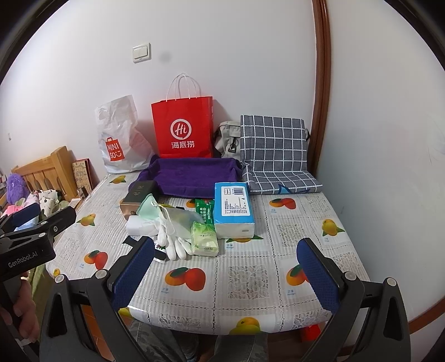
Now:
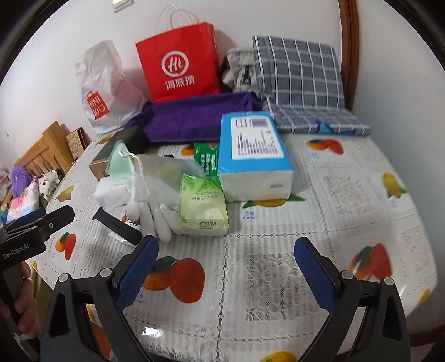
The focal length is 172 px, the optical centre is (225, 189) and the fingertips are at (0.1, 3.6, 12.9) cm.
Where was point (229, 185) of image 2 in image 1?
[219, 229]
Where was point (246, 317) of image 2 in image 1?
[228, 296]
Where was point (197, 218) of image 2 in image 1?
[203, 245]
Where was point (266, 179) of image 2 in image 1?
[239, 227]
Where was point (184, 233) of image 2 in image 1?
[194, 254]
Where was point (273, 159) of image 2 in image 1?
[244, 216]
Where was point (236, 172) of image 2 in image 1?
[223, 223]
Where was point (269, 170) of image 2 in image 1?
[241, 222]
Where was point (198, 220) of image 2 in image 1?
[203, 246]
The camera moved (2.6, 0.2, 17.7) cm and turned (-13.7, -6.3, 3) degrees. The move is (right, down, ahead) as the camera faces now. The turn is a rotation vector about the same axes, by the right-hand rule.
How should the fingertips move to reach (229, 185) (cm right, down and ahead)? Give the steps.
In image 1: (219, 229)
Lens distortion: small
Without the rotation = (219, 229) rotated by (13.7, 6.3, -3) degrees = (239, 187)
Disparity in x = 239 - 229 = 10 px
Pixels from centre = 239 - 225 = 14 px
Depth = (focal length · move right - pixels from centre · move ahead) / disparity = (172 · 2.6 - 14 · 17.7) / 10 = (447.2 - 247.8) / 10 = 199.4 / 10 = 19.9 cm
Right of the camera = (x - centre x) · depth / focal length = (229 - 225) · 19.9 / 172 = 0.5 cm
Down from the camera = (y - centre y) · depth / focal length = (185 - 189) · 19.9 / 172 = -0.5 cm
Offset = (right, down, depth) - fingertips = (0.5, -0.5, 19.9) - (0.1, 3.6, 12.9) = (0.4, -4.1, 7.0) cm
If I closed now, would that point be between the fingertips? no
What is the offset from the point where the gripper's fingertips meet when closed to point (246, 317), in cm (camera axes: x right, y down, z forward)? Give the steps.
In image 1: (228, 296)
Lens distortion: significant, but it mostly cancels in the depth
Without the rotation = (228, 296) rotated by (13.7, 6.3, -3) degrees = (250, 245)
Disparity in y = 245 - 317 = -72 px
Pixels from centre = 245 - 189 = 56 px
Depth = (focal length · move down - pixels from centre · move ahead) / disparity = (172 · 0.2 - 56 · 17.7) / (-72) = (34.4 - 991.2) / (-72) = -956.8 / (-72) = 13.3 cm
Right of the camera ≈ 2.0 cm
Down from the camera ≈ 12.5 cm
Offset = (right, down, depth) - fingertips = (2.0, 12.5, 13.3) - (0.1, 3.6, 12.9) = (1.9, 8.9, 0.4) cm
If I closed now, would that point be between the fingertips? no
